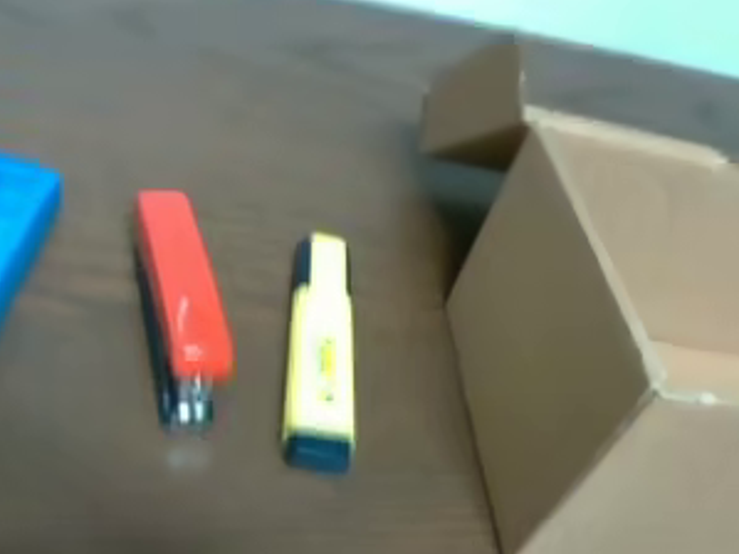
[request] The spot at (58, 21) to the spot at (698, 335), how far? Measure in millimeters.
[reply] Somewhere around 384 mm.
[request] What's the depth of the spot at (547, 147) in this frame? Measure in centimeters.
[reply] Its depth is about 28.9 cm.
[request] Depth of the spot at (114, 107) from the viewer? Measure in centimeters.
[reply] Roughly 41.3 cm from the viewpoint.
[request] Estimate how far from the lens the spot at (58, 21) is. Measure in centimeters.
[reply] The spot at (58, 21) sits about 46.2 cm away.
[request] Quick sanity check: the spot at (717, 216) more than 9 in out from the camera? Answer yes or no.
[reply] yes
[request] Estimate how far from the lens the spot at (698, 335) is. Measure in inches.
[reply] The depth is 15.2 in.
